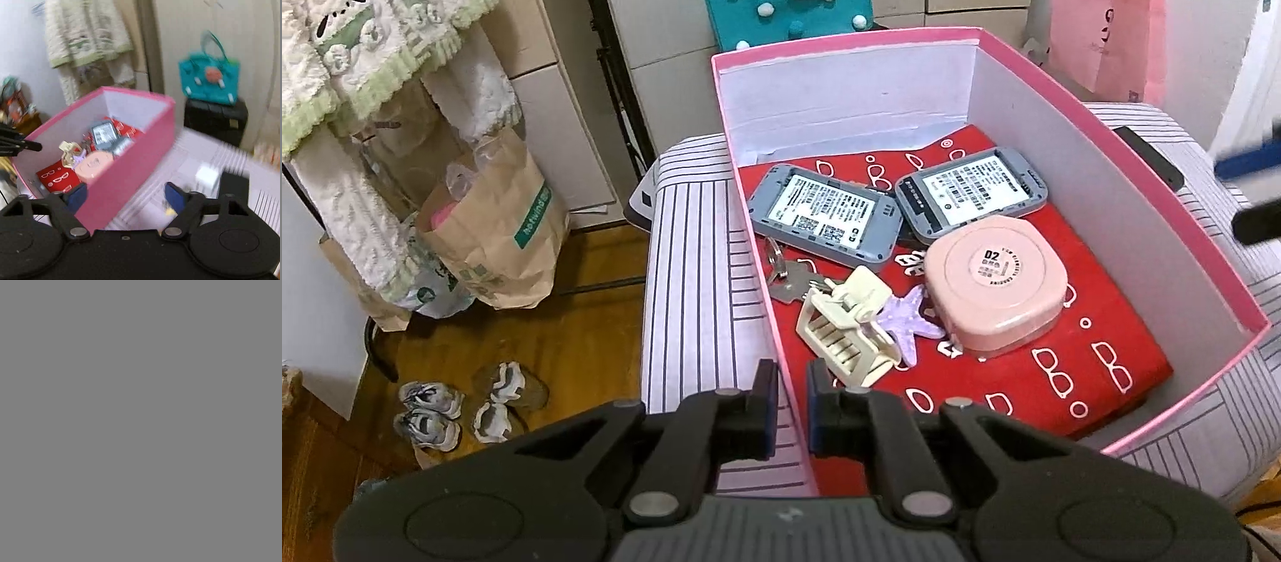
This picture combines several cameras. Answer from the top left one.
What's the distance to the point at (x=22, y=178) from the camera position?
19.0 centimeters
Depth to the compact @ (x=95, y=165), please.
27.8 centimeters
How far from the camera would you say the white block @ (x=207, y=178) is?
26.4 centimeters
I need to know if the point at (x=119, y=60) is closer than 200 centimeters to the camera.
yes
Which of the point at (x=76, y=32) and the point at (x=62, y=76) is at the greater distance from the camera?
the point at (x=62, y=76)
